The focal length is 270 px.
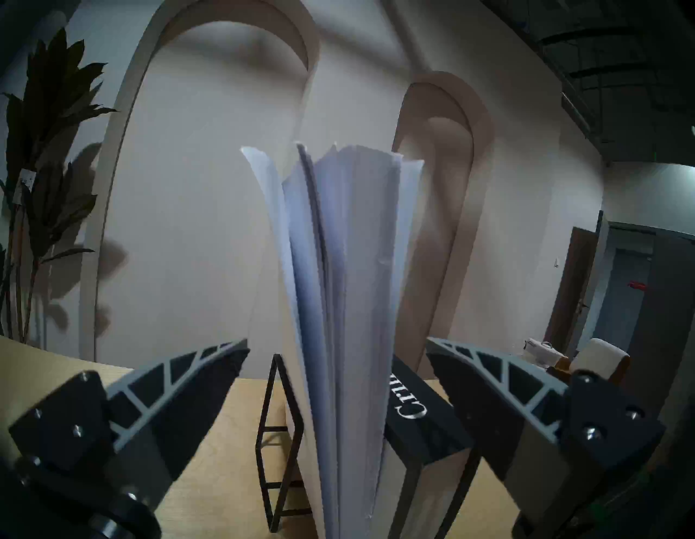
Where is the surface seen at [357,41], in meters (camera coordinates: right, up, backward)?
(0.081, 1.149, -1.196)

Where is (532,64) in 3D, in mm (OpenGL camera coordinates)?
(1562, 1663, -1725)

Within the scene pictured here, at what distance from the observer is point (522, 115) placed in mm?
1737

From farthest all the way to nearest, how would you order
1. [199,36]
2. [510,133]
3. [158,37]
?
1. [510,133]
2. [199,36]
3. [158,37]

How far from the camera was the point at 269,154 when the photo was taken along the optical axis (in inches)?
52.13

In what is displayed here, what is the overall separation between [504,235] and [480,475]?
1893mm

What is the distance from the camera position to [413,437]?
0.11 meters

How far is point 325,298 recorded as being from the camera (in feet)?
0.35

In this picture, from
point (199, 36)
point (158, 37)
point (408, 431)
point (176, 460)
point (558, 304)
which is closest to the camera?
point (176, 460)

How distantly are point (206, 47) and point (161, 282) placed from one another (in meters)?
1.19

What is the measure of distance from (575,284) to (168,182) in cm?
399.5

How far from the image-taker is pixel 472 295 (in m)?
1.81

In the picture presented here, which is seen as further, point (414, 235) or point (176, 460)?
point (414, 235)

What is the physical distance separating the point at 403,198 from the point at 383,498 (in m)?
0.15

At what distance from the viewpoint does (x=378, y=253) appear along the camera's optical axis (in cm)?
10.0

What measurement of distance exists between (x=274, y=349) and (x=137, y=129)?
125.6 centimetres

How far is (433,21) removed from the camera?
1332 mm

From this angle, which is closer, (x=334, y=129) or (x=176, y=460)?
(x=176, y=460)

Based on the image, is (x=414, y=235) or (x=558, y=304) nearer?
(x=414, y=235)

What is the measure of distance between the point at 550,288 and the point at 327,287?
3.36 m

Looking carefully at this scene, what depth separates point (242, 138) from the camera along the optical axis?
4.133ft

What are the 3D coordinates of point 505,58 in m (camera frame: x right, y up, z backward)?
(1.207, 1.541, -1.598)

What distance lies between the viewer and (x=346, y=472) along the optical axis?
0.403ft
